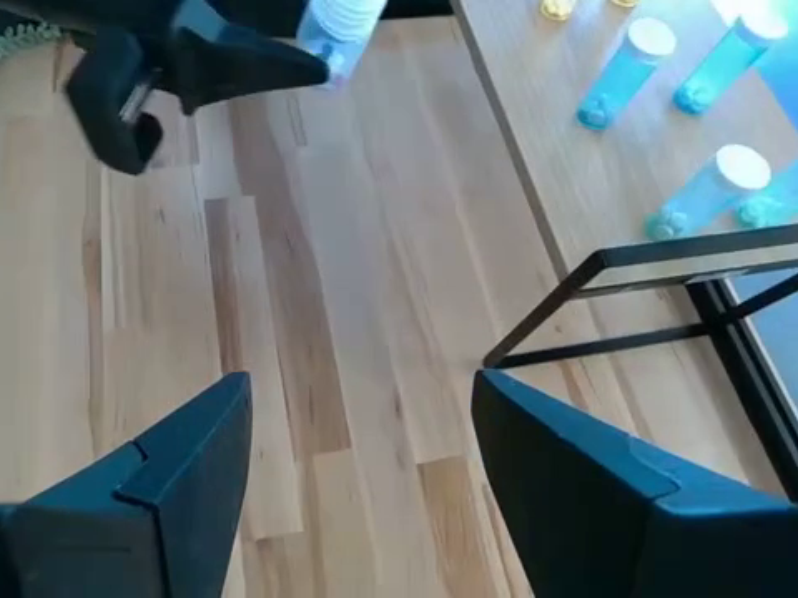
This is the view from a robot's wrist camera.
To widen the gap between the white-capped bottle seen at [336, 25] and the white cap seen at [650, 40], which way in the picture should the white-capped bottle seen at [336, 25] be slid, left or right? -> left
Does the left side of the frame lie nearer to the white cap seen at [650, 40] than the right side does? -> no
Cutting the photo along a vertical line between the white-capped bottle seen at [336, 25] and the pale blue-green bottle seen at [762, 27], which half, left or right, would the white-capped bottle seen at [336, 25] end up in? -> left
